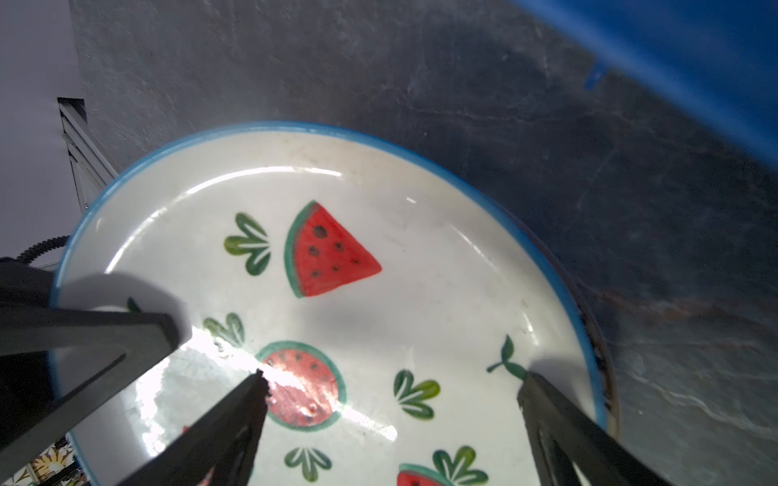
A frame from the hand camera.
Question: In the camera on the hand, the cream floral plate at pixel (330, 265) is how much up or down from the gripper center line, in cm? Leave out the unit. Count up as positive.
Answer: +3.5

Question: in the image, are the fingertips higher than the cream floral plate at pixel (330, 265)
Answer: No.

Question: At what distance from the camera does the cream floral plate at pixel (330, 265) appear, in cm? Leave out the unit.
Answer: 9.7

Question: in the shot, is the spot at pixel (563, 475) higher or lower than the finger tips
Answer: Lower.

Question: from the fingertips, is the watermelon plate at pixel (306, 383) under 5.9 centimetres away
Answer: Yes.

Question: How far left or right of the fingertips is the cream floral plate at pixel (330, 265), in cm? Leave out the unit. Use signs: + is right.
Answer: -2.1

